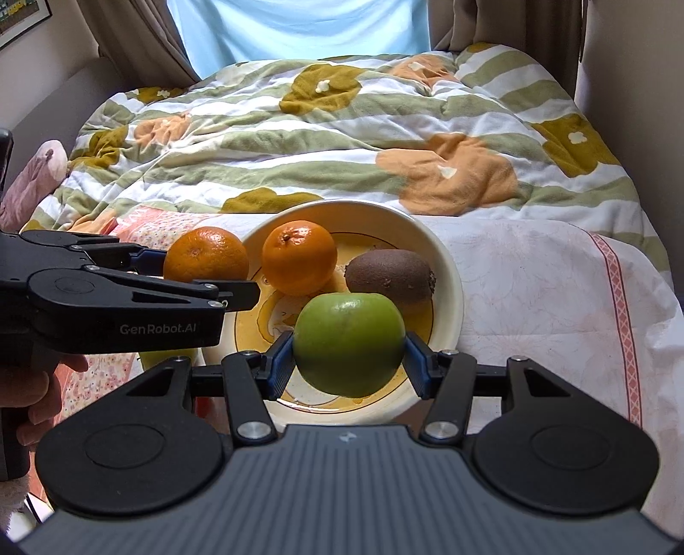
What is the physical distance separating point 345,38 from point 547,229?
1.28 metres

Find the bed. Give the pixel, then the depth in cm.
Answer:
(342, 141), 68.7 cm

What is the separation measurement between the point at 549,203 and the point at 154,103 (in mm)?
1430

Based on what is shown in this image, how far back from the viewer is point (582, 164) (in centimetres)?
52.7

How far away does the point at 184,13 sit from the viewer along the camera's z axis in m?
1.01

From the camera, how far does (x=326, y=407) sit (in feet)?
0.67

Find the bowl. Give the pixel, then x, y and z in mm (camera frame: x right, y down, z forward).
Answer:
(449,273), at (74, 7, 221)

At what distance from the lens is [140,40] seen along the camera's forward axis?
0.96 meters

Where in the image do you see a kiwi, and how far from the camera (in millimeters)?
[389, 278], 218 millimeters

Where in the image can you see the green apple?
(349, 342)

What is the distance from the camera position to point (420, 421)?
0.640 ft

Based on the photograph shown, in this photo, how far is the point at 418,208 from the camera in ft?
1.77

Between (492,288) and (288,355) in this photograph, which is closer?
(288,355)

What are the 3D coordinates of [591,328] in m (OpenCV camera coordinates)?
(0.205, 0.054, 0.205)

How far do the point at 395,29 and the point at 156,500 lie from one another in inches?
57.85

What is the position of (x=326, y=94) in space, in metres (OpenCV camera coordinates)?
(-0.052, -0.465, 0.783)

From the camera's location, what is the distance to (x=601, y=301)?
0.701 ft

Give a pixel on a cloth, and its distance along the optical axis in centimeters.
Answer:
[535, 299], 23.2 centimeters

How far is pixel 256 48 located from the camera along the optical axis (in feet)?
3.90

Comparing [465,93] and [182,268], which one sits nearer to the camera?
[182,268]

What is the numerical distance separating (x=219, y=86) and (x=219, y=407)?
1232mm

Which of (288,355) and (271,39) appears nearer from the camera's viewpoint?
(288,355)
